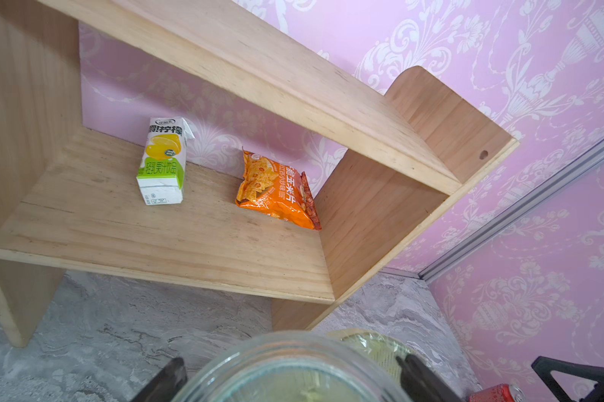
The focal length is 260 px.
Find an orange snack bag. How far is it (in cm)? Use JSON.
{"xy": [273, 192], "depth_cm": 39.1}
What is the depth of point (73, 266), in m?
0.249
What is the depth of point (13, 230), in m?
0.236
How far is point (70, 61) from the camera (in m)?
0.279
